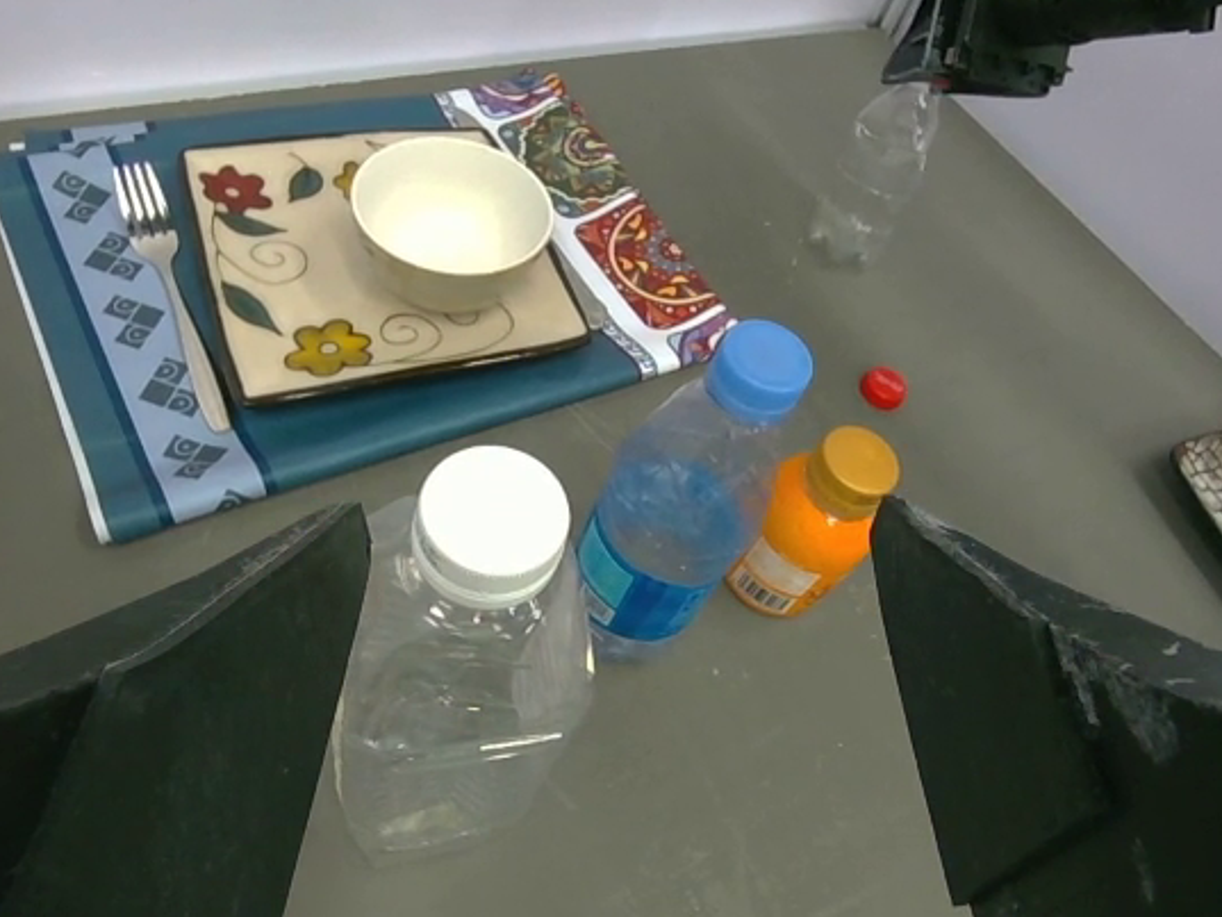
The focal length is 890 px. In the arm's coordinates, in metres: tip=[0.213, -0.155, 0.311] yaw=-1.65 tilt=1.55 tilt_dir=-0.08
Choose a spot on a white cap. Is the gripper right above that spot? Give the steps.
White cap: pixel (490, 531)
Going straight down, the gripper lands at: (457, 879)
Gap right in the image ≈ -0.016 m, ignoring height (the point only appears right of the landing spot because of the viewpoint)
Gap up in the image ≈ 0.038 m
Image right, in the arm's axes = (cos(yaw), sin(yaw)) = (cos(-1.65), sin(-1.65)) = (-0.079, -0.997)
Image up, in the arm's axes = (-sin(yaw), cos(yaw)) = (0.997, -0.079)
Move = gap right · image right + gap up · image up = -0.016 · (-0.079, -0.997) + 0.038 · (0.997, -0.079) = (0.039, 0.013) m
New position = tip + move = (0.213, -0.155) + (0.039, 0.013) = (0.252, -0.142) m
Length of the move = √(0.039² + 0.013²) = 0.041 m
Lined up (within 0.02 m)? 0.041 ≥ 0.02, so no
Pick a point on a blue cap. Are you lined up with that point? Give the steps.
Blue cap: pixel (758, 378)
Going straight down, the gripper lands at: (457, 879)
Gap right in the image ≈ 0.064 m
Gap up in the image ≈ 0.110 m
Image right, in the arm's axes = (cos(yaw), sin(yaw)) = (cos(-1.65), sin(-1.65)) = (-0.079, -0.997)
Image up, in the arm's axes = (-sin(yaw), cos(yaw)) = (0.997, -0.079)
Move = gap right · image right + gap up · image up = 0.064 · (-0.079, -0.997) + 0.110 · (0.997, -0.079) = (0.105, -0.072) m
New position = tip + move = (0.213, -0.155) + (0.105, -0.072) = (0.318, -0.227) m
Length of the move = √(0.105² + (-0.072)²) = 0.127 m
Lined up (within 0.02 m)? 0.127 ≥ 0.02, so no
